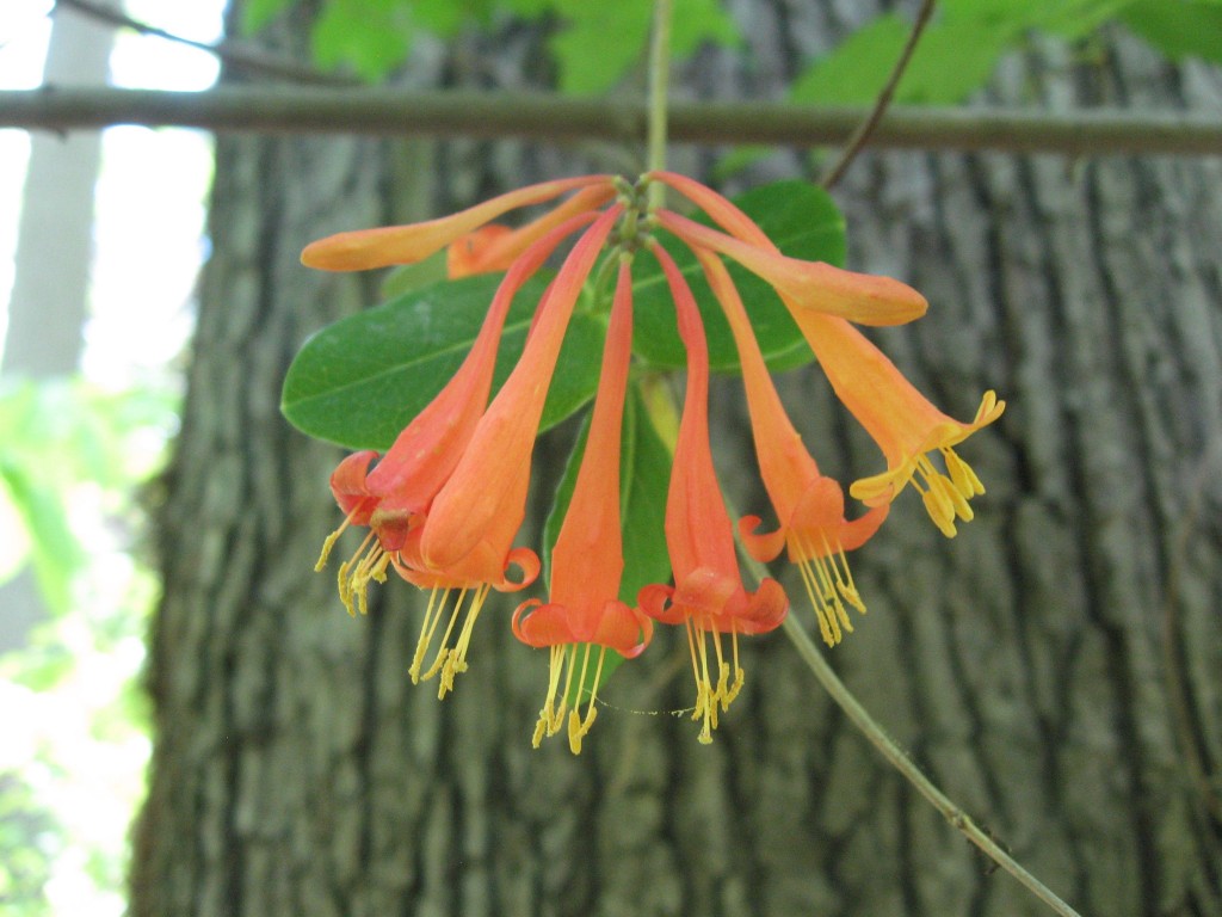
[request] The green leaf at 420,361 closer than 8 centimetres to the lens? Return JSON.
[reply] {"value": false}
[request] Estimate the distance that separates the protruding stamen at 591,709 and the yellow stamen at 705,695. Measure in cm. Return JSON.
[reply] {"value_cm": 1.2}
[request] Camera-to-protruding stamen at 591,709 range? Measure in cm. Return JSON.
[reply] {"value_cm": 15.1}
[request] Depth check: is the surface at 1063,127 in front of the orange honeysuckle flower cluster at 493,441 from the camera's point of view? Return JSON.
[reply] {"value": false}
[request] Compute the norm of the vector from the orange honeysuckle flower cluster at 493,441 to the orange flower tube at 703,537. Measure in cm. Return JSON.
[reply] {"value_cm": 2.4}
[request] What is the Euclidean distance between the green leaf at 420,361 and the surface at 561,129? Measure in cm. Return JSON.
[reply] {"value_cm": 7.1}
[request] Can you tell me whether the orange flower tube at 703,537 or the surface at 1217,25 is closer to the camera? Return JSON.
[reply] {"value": "orange flower tube at 703,537"}
